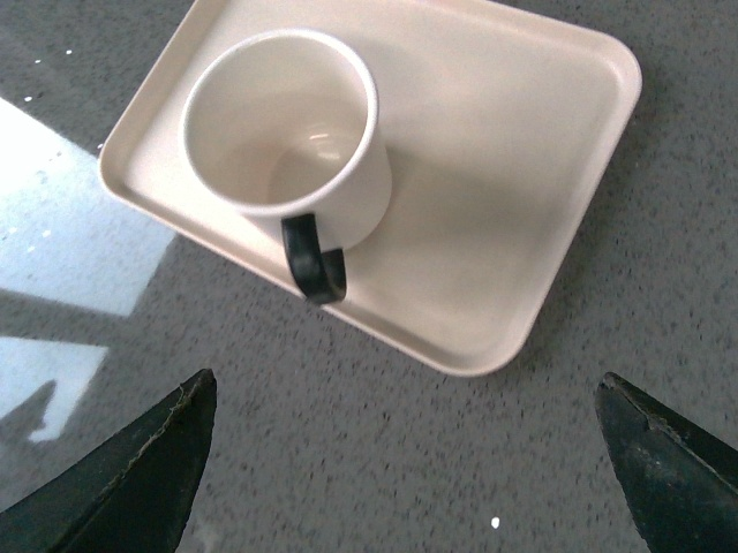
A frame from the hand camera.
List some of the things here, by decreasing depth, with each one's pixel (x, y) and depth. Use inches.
beige plastic tray: [501, 126]; 11.0 in
white mug: [281, 128]; 10.8 in

